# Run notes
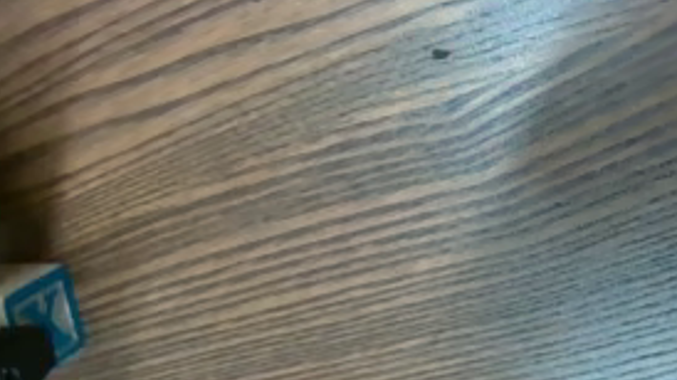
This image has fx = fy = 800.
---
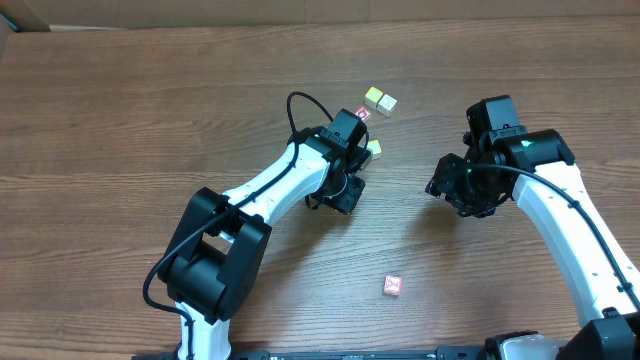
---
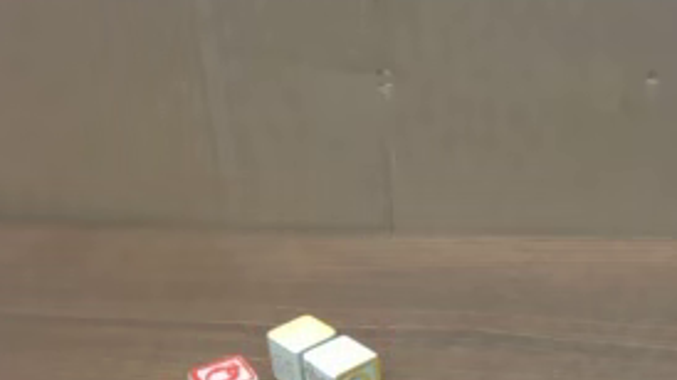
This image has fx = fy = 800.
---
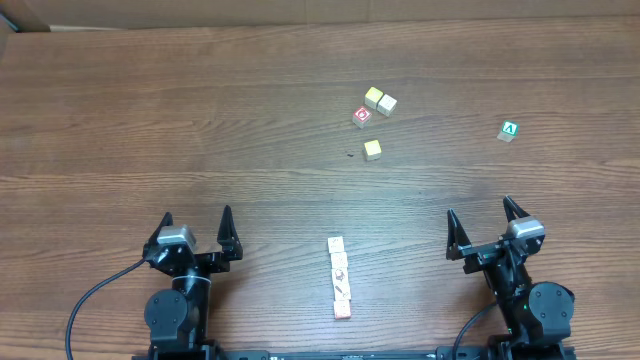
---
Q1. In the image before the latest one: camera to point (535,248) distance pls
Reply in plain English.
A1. It's 0.597 m away.

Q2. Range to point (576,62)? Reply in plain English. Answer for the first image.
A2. It's 0.190 m away.

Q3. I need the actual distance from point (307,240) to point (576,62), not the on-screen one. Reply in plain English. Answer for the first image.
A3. Just about 0.088 m.

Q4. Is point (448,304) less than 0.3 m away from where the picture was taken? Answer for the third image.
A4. No.

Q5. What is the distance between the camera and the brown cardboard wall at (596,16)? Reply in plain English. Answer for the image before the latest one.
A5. Roughly 0.558 m from the viewpoint.

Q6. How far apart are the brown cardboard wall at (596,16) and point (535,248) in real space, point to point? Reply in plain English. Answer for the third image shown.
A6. approx 0.170 m

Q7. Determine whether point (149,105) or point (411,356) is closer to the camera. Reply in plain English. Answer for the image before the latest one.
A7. The nearer one is point (411,356).

